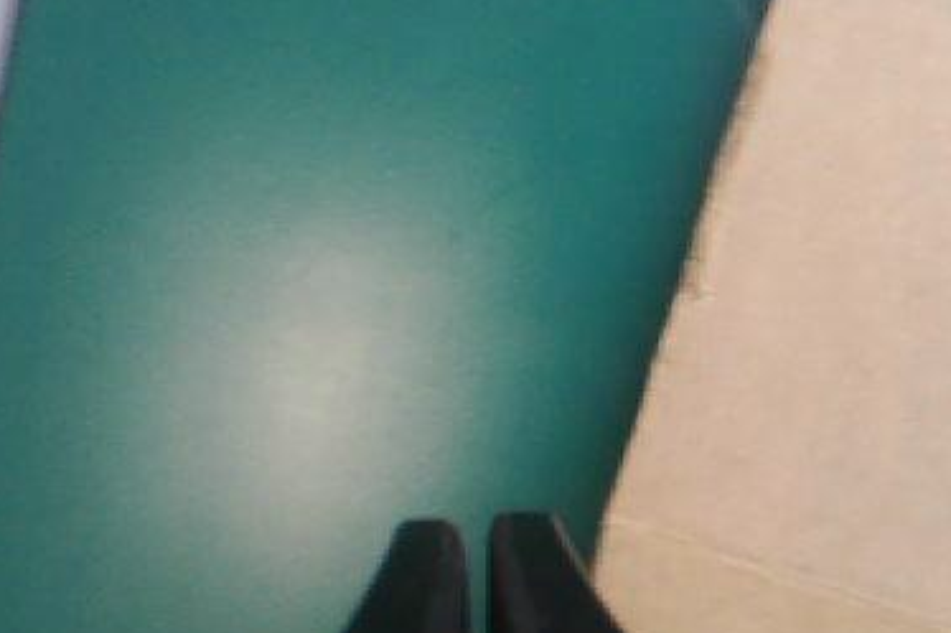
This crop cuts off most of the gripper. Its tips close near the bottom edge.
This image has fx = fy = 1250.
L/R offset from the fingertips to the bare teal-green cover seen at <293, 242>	3.7 cm to the left
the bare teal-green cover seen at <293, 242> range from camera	27.4 cm
